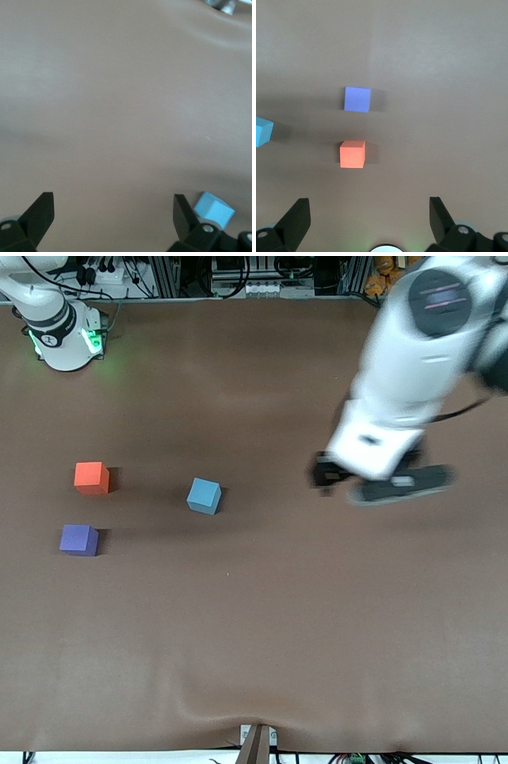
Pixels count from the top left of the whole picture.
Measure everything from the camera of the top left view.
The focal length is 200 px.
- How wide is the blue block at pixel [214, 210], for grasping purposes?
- About 5.7 centimetres
